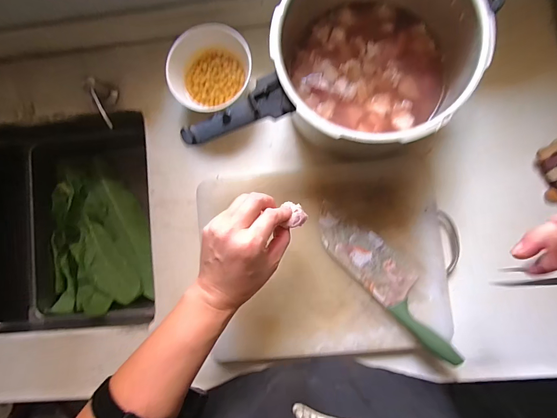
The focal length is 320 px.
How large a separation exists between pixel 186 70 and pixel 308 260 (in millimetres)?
354

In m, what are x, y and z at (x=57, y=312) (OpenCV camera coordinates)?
(-0.431, 0.203, 0.622)

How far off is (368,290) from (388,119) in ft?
0.80

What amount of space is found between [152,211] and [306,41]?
0.36 metres

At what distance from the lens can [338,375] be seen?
0.33 metres

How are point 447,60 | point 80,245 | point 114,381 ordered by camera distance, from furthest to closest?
point 80,245 > point 447,60 > point 114,381

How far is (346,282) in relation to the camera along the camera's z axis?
46.9cm

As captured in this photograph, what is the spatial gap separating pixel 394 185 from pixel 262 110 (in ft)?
0.74

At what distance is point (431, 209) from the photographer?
0.47 m

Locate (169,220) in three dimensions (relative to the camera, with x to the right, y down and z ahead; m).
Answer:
(-0.180, 0.019, 0.528)

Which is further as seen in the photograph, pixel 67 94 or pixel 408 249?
pixel 67 94

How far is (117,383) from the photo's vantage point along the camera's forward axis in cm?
29.7

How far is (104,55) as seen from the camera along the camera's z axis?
1.778 ft

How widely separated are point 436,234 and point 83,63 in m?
0.64

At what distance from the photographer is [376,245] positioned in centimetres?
46.4

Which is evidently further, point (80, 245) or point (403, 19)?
point (80, 245)

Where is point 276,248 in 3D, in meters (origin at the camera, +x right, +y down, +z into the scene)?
(-0.002, 0.045, 0.364)

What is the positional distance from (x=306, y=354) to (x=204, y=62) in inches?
18.66

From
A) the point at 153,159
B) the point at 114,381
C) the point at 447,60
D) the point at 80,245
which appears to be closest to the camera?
the point at 114,381

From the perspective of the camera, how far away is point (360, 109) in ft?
1.48

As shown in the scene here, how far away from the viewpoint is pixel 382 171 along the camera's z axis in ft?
1.55

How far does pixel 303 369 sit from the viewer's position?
352 millimetres
